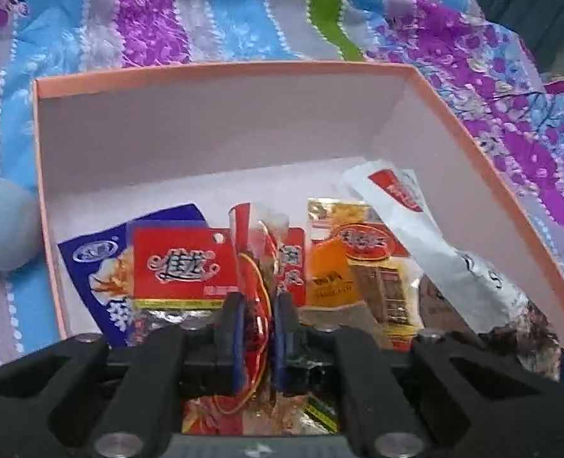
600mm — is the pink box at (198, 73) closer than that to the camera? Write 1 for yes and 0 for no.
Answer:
1
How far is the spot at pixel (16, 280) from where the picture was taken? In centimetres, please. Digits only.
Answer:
29.6
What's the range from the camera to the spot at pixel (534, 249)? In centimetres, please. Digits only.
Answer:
31.2
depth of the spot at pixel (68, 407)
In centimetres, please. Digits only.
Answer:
7.1
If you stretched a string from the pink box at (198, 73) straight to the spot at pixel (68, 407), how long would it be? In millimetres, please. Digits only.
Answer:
273
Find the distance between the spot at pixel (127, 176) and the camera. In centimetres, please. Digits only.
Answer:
36.0
